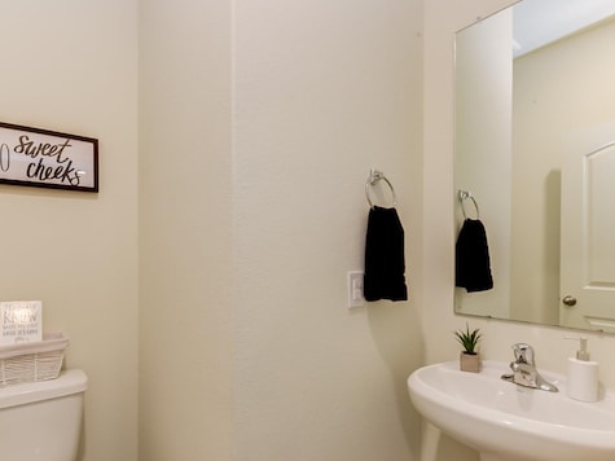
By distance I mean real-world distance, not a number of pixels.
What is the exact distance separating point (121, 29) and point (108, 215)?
2.73 feet

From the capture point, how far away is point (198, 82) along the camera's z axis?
1.09 meters

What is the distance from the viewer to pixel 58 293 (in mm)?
1373

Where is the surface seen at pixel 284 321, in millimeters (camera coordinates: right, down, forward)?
(-69, 259, 1015)

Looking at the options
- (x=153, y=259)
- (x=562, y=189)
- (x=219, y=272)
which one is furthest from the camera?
(x=153, y=259)

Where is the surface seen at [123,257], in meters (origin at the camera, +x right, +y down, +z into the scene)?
(-0.82, 0.12, 1.55)

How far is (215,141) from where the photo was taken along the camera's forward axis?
100cm

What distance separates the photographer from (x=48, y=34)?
4.55ft

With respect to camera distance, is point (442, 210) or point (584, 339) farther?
point (442, 210)

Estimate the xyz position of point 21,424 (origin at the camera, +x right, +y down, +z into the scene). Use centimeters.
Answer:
(-96, 65, 113)

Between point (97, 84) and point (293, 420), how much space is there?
1.52m

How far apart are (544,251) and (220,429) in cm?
113

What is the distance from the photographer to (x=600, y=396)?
1.04 meters

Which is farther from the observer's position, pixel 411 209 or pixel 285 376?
pixel 411 209

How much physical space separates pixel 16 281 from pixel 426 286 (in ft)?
5.16

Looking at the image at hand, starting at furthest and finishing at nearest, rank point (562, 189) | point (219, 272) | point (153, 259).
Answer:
point (153, 259) → point (562, 189) → point (219, 272)

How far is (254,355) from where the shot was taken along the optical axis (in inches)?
37.4

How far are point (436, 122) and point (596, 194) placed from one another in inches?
22.3

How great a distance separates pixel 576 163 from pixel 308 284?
2.93 feet

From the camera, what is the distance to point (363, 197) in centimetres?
124

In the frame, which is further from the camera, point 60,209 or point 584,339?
point 60,209

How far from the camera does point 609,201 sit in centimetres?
111

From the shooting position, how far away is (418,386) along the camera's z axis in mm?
1074
